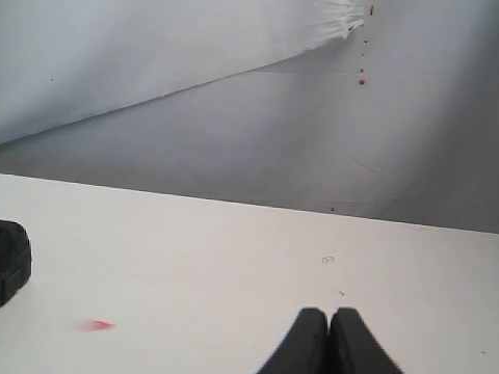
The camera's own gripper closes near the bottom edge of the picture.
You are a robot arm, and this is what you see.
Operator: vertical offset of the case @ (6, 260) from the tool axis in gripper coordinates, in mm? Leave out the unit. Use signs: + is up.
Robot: -106
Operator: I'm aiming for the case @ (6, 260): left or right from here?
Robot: left
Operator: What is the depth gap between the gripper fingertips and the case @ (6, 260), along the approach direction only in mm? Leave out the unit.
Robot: 308
